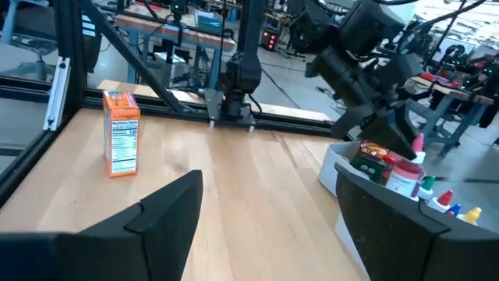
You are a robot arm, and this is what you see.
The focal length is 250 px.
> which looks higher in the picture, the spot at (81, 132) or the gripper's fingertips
the spot at (81, 132)
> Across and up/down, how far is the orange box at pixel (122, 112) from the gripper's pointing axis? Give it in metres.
left 0.192, then down 0.036
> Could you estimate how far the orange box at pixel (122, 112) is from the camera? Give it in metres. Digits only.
0.362
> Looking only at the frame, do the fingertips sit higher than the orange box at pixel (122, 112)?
no
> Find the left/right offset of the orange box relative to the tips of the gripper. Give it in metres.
left 0.192
